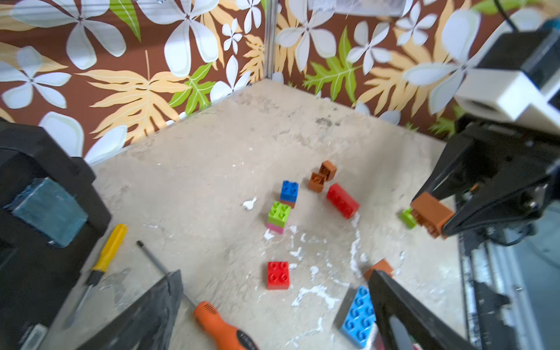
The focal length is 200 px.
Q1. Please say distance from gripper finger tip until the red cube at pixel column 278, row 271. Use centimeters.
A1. 21.4 centimeters

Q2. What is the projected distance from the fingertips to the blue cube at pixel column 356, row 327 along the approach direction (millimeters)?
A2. 78 millimeters

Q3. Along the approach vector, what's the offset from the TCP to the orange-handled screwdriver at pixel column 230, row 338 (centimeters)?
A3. 5.7 centimeters

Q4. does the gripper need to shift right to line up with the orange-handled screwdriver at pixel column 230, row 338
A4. no

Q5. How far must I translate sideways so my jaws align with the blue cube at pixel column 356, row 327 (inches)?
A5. 4.0 inches right

